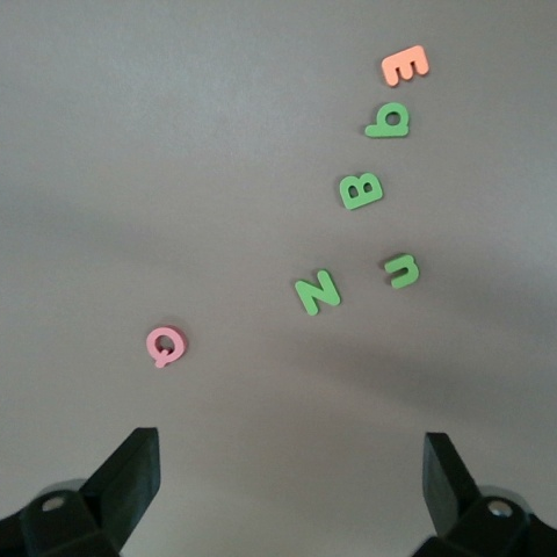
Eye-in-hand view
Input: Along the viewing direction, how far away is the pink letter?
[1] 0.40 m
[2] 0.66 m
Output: 1
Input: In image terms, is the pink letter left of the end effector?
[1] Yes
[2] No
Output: 1
